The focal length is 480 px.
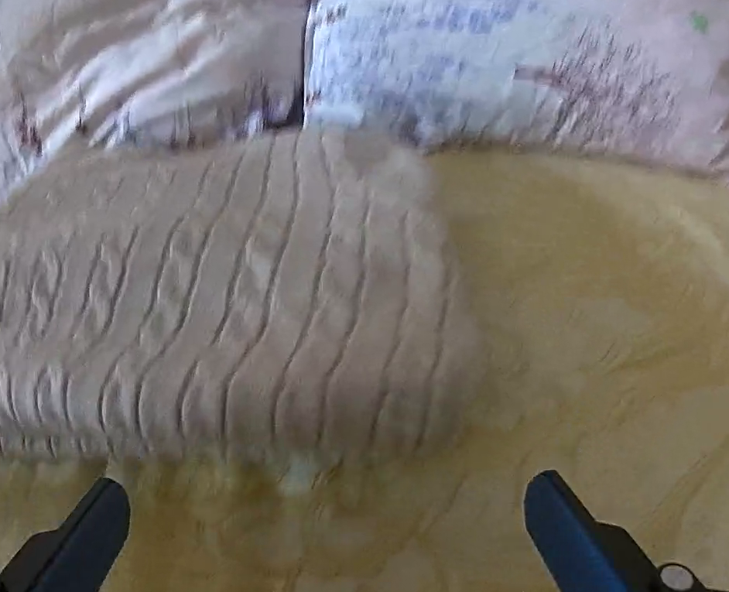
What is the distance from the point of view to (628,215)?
0.268m

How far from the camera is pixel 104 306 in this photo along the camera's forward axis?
0.151 meters

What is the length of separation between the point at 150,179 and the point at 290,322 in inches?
4.91

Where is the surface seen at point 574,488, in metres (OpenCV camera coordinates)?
(0.069, 0.060, 0.134)

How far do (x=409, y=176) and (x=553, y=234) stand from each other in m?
0.098

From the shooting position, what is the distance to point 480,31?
0.947 feet

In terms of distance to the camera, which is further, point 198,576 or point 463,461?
point 463,461

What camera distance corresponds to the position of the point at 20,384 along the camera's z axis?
124 mm

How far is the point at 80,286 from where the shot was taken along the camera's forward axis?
15.4 cm

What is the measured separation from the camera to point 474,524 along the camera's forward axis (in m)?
0.128

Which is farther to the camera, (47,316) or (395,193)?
(395,193)

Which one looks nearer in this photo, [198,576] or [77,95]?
[198,576]

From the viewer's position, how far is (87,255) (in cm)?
16.1

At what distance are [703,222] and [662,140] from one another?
0.077 metres

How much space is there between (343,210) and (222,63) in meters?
0.219

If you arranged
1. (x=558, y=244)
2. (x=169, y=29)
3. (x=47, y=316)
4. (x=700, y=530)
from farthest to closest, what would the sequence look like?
(x=169, y=29), (x=558, y=244), (x=47, y=316), (x=700, y=530)

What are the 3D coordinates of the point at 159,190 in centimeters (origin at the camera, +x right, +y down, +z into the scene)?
(-9.2, -4.9, 19.9)

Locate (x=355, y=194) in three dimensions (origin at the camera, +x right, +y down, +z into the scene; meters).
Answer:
(-0.003, -0.041, 0.192)

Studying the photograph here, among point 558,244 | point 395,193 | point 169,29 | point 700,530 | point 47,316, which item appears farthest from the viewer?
point 169,29

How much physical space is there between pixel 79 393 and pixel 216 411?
0.046 metres

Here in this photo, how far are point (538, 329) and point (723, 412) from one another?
0.092 metres

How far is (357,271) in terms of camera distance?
0.509 ft

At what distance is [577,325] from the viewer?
0.194m
